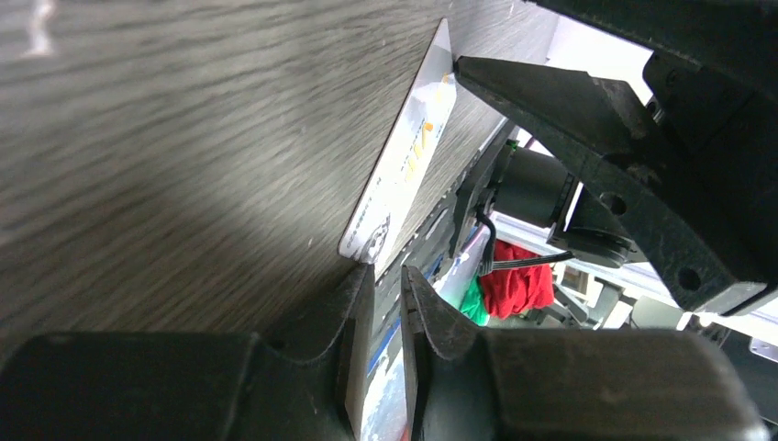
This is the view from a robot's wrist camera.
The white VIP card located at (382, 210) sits 23 millimeters from the gripper's fingertips.
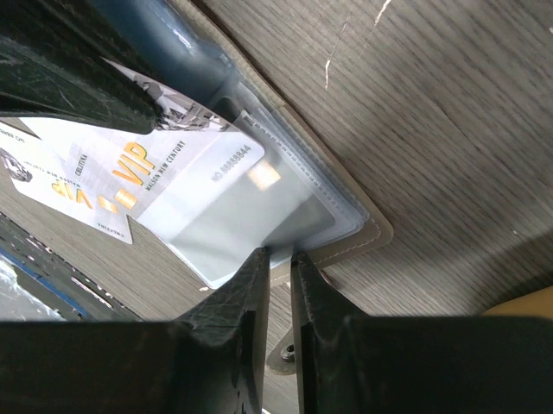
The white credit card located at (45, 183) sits 146 millimeters from the gripper's fingertips.
